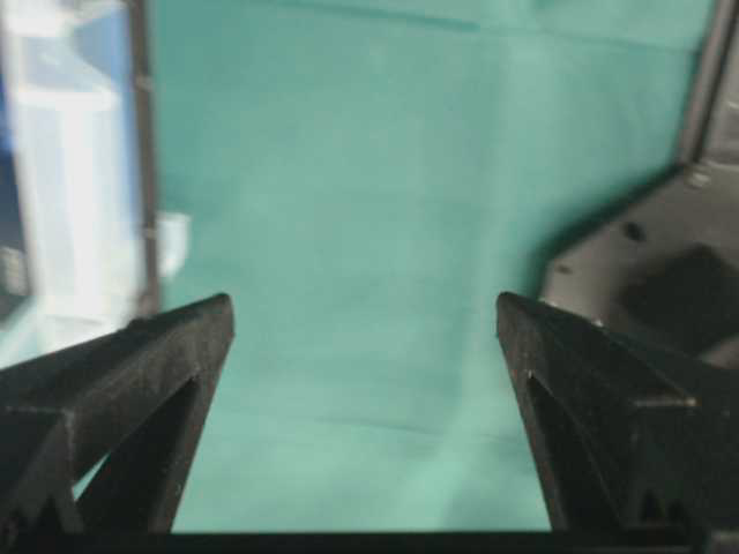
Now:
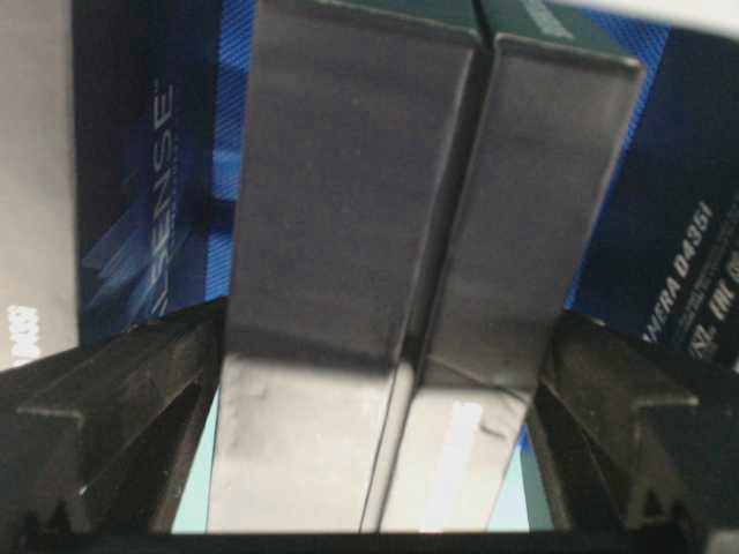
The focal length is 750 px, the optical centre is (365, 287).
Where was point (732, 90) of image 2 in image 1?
out of view
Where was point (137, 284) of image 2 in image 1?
out of view
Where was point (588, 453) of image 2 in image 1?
on the gripper
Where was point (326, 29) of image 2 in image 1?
out of view
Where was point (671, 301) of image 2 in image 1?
out of view
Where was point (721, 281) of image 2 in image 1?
out of view
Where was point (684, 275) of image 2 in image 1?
out of view
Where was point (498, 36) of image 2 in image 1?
out of view
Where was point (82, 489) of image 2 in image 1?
on the gripper
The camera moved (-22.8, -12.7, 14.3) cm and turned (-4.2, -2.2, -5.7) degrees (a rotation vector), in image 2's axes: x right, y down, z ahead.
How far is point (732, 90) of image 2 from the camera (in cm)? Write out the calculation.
Match in image 1: out of view, so can't triangulate
Depth: about 14.2 cm
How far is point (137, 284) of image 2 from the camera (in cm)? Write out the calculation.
Match in image 1: out of view, so can't triangulate
Depth: about 15.8 cm
